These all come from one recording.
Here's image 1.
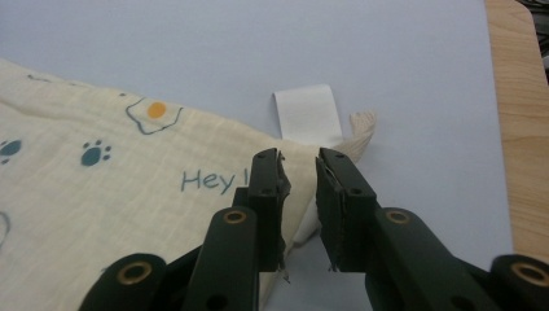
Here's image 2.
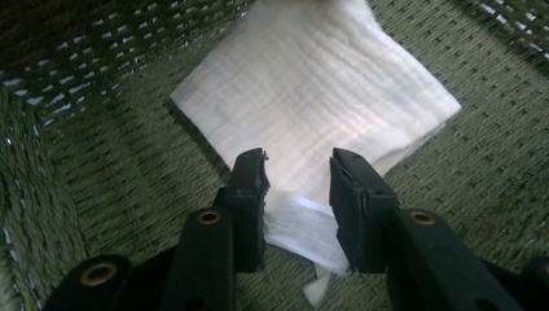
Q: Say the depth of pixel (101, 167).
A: 0.200 m.
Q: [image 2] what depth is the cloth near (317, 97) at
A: 0.192 m.
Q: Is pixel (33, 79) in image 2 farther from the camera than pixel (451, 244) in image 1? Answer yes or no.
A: Yes.
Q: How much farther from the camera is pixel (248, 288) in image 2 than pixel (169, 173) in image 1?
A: 0.036 m.
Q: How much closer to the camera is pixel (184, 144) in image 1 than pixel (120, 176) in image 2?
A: 0.055 m.
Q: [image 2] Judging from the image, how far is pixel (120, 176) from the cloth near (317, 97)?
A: 0.148 m.
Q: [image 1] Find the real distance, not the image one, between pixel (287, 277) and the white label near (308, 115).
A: 0.080 m.
